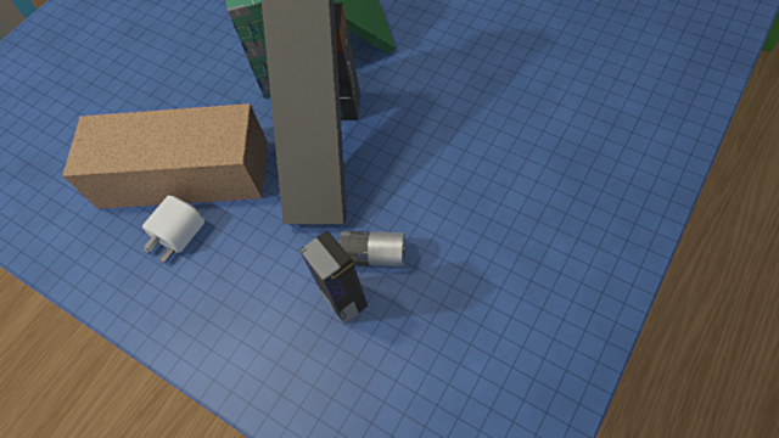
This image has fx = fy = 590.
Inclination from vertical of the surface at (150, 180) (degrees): 0°
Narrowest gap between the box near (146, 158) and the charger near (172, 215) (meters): 0.006 meters
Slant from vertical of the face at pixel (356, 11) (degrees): 40°
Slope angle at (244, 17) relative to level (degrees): 90°
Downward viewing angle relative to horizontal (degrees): 61°
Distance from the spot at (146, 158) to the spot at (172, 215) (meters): 0.062 meters
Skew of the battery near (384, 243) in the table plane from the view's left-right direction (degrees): 5°
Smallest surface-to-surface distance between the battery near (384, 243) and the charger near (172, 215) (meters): 0.150 meters
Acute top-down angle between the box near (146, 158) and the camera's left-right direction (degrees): 1°
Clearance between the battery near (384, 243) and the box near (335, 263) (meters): 0.011 meters
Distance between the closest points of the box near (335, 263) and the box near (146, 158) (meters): 0.136 meters
